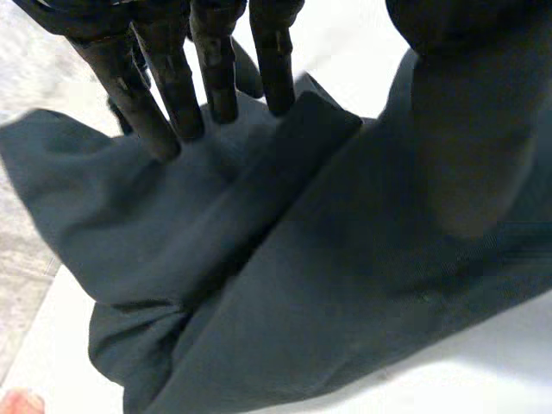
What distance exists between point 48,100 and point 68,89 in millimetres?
48

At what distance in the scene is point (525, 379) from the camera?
173 mm

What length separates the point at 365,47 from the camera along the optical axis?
0.356 metres

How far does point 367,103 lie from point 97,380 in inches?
15.17

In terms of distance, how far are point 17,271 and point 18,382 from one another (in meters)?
0.187

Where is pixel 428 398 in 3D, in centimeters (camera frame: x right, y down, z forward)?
(8.6, 10.7, 19.1)

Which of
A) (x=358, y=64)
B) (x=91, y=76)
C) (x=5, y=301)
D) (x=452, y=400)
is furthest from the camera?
(x=91, y=76)

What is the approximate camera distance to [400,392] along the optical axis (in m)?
0.198

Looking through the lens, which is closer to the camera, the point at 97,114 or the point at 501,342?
the point at 501,342

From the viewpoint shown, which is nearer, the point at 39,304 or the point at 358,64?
the point at 358,64

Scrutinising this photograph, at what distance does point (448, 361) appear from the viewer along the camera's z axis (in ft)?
0.633

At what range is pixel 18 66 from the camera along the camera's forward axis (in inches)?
24.62

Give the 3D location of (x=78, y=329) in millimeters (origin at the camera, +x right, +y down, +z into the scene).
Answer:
(-261, 156, 440)

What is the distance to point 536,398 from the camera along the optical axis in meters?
0.167

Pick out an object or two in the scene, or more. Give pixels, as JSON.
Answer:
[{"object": "cloth", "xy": [285, 285]}]

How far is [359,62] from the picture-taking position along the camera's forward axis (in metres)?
0.348

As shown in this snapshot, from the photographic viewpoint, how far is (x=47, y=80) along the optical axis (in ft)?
2.160

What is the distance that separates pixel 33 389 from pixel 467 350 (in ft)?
1.752
